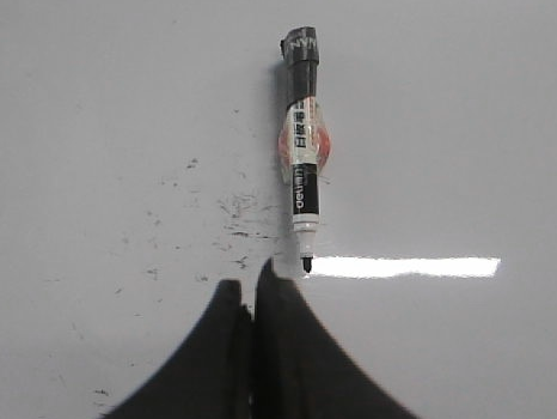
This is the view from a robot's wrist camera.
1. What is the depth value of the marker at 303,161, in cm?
31.9
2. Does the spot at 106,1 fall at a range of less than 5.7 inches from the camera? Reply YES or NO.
NO
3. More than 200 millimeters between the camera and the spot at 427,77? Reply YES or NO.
YES
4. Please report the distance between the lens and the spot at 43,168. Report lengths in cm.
34.0
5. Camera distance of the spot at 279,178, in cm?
34.4
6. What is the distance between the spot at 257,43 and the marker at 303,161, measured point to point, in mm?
87
